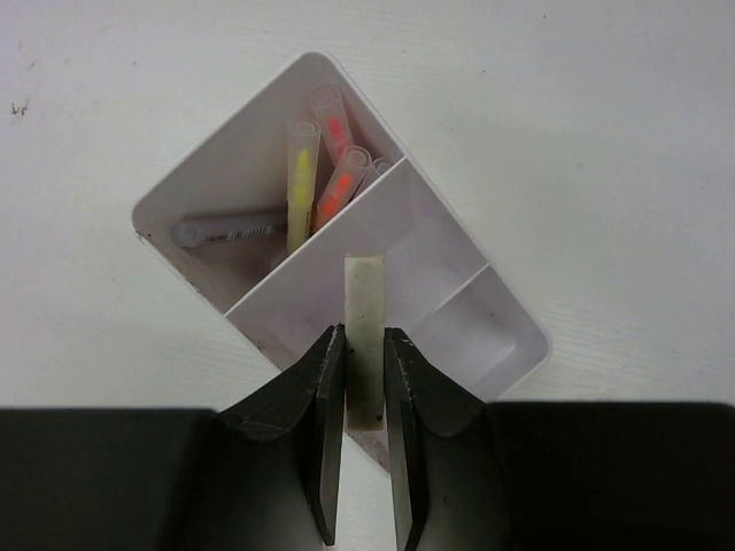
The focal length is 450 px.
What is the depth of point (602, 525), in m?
0.028
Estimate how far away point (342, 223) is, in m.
0.177
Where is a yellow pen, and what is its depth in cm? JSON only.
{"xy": [304, 132], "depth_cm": 18.3}
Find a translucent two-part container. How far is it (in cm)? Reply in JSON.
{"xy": [476, 352], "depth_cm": 26.4}
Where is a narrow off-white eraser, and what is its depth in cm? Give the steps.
Position in the image: (363, 270)
Endpoints: (365, 257), (365, 429)
Size in the image = 429 - 257 = 172 px
Real size ≈ 5.1 cm
Distance = focal length · real size / size in the image = 450 · 5.1 / 172 = 13.3 cm
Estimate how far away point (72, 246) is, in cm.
31.4
